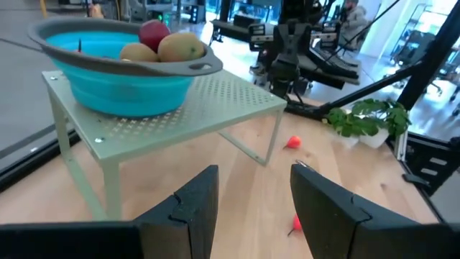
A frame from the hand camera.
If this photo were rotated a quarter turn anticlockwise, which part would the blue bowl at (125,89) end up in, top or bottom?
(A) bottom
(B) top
A
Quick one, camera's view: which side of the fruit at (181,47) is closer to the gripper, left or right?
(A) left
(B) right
B
